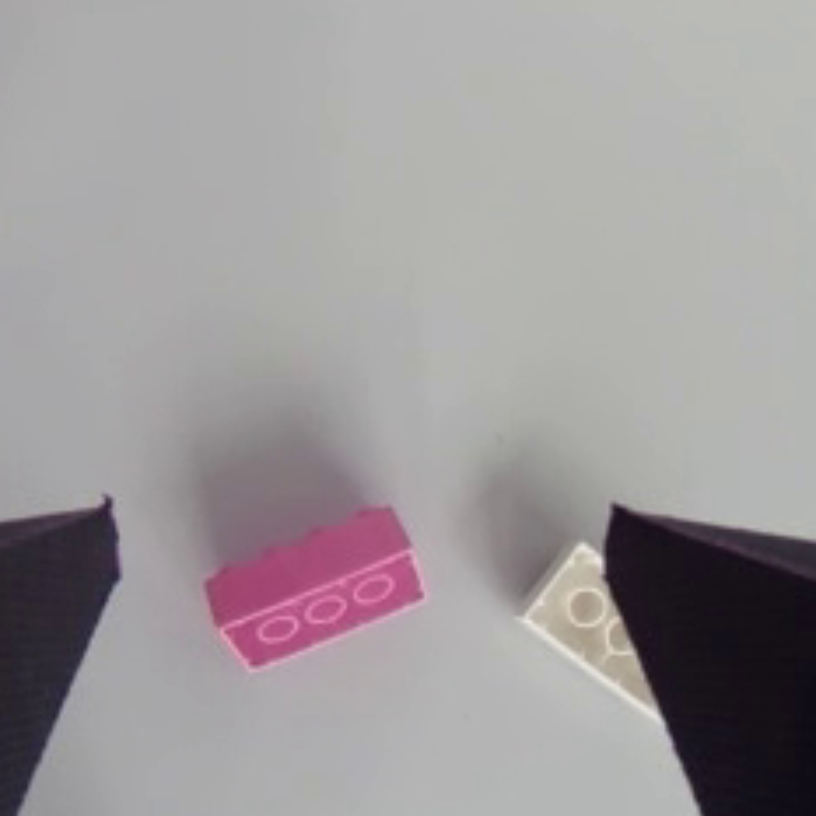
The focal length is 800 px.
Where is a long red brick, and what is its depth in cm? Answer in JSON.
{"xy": [306, 593], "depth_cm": 22.3}
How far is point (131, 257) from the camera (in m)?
0.295
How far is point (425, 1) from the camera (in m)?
0.338
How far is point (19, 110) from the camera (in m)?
0.318
